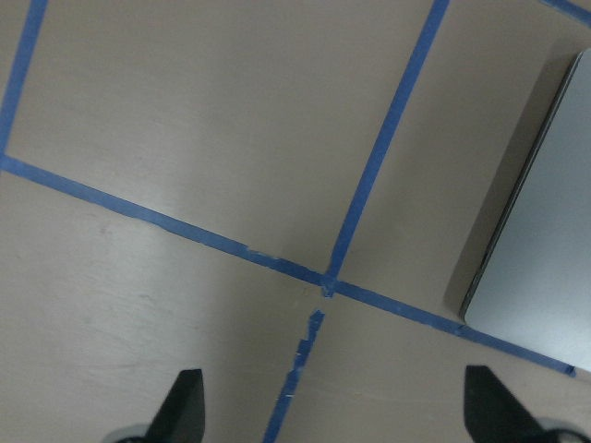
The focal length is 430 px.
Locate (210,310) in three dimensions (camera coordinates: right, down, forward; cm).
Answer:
(-6.4, 6.3, 31.1)

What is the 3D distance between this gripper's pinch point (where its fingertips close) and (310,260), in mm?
152

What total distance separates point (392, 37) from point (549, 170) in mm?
145

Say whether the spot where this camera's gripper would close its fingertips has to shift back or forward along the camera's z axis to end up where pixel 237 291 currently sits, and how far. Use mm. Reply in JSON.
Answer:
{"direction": "forward", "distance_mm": 149}

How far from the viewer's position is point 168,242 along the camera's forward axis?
0.302 metres

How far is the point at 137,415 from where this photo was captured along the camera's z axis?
31.9 cm

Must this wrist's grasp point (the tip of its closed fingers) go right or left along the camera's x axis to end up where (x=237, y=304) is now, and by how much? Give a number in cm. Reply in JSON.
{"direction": "left", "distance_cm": 5.6}

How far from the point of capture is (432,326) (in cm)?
32.2

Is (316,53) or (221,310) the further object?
(221,310)

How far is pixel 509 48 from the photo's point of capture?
296 mm

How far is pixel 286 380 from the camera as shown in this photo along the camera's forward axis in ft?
1.055

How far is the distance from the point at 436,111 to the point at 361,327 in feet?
0.540

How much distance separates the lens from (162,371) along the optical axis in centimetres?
31.5

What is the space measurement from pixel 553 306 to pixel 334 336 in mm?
164

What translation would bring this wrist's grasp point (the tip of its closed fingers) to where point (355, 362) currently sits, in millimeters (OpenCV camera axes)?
(31, 47, 162)

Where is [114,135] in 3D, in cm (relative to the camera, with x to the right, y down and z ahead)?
(-12.4, -6.0, 28.9)

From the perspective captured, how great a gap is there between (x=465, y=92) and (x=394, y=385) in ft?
0.726

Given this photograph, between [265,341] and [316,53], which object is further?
[265,341]

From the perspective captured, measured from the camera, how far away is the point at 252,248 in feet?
1.004

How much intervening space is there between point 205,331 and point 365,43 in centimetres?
23.2

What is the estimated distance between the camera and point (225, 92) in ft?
0.950

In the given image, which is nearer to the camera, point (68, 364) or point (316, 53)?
point (316, 53)

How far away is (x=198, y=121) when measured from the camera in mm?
291

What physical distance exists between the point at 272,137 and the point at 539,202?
0.640 feet

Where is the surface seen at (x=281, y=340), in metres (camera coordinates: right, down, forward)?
(-0.012, 0.086, 0.317)
